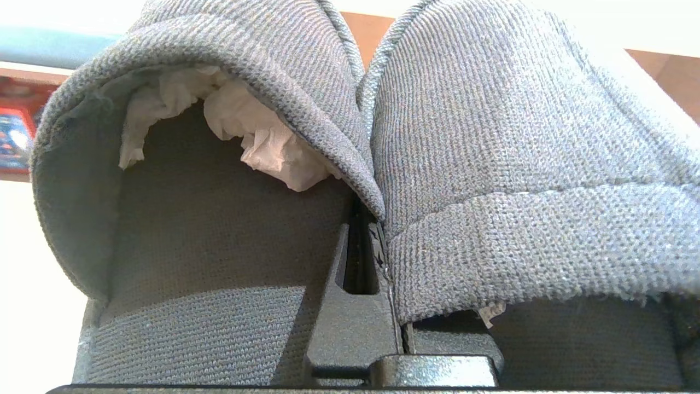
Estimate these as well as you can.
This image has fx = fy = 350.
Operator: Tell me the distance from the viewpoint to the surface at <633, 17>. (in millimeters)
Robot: 616 millimeters
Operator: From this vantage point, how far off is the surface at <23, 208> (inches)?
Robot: 35.2 inches
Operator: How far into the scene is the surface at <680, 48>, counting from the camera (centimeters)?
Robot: 63.3 centimeters
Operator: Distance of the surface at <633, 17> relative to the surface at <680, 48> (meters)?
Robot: 0.111 meters
